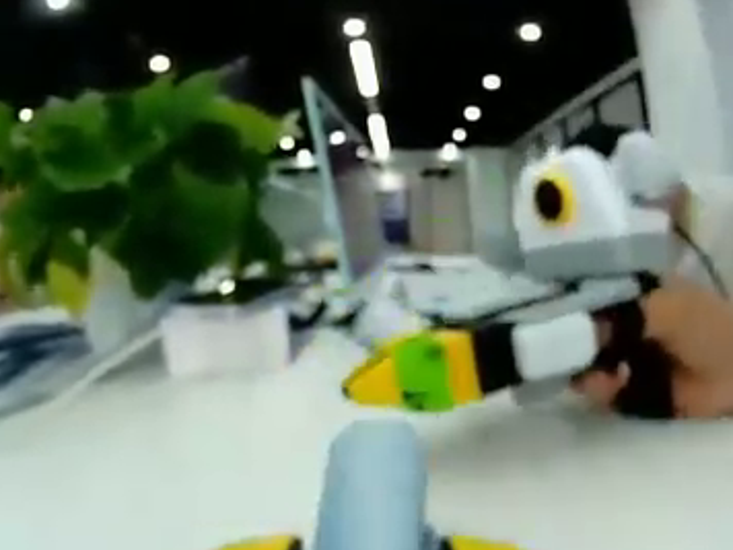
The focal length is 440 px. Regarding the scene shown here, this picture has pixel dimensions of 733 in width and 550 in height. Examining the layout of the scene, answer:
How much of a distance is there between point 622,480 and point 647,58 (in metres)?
3.162

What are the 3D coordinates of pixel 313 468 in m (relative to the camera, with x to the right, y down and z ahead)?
(-0.024, 0.084, 0.178)

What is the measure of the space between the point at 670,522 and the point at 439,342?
111 millimetres

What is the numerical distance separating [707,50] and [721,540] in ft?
8.613

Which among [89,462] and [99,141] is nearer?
[89,462]

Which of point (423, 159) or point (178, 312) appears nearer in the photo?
point (178, 312)

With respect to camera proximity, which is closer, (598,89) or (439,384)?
(439,384)

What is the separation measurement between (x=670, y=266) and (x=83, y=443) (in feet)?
1.098

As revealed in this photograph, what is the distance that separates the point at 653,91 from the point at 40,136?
10.305 ft

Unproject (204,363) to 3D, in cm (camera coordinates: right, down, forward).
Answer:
(-12.3, 6.4, 31.4)

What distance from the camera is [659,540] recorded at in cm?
10.2

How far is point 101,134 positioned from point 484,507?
350 mm

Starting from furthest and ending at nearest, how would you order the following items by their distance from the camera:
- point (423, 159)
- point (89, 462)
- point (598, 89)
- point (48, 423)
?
point (423, 159) > point (598, 89) > point (48, 423) > point (89, 462)

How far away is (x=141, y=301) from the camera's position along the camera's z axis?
1.173ft

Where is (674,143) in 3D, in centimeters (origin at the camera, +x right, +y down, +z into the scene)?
(186.4, -89.2, 215.4)

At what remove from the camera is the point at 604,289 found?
0.177m

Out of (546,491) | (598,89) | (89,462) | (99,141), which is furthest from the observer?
(598,89)

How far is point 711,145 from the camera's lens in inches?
69.99

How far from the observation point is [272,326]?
325 mm

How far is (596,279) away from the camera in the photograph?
19.3 centimetres

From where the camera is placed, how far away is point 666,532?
0.345 feet

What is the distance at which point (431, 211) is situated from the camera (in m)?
6.336

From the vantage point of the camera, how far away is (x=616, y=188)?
187mm
